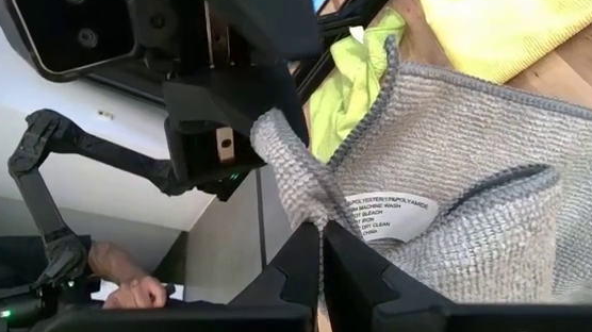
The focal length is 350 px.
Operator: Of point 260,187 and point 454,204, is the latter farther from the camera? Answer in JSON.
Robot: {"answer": false}
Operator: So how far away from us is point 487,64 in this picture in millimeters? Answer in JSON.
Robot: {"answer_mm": 310}
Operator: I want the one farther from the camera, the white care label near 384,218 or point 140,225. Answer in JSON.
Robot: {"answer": "point 140,225"}
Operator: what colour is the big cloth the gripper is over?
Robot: It's grey, with a darker grey edge.
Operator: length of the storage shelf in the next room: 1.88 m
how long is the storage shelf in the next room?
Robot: 1.88 m
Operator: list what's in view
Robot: cloths, black robot arms and gripper, a person's hand, wooden surface
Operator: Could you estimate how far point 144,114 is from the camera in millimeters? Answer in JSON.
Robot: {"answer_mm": 2942}
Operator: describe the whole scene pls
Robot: A wrist camera looks at a textured cloth bunched up by the black gripper, with more cloths behind it on a wooden surface. Another black robot arm is off to the left, with a person's hand near the bottom left corner.
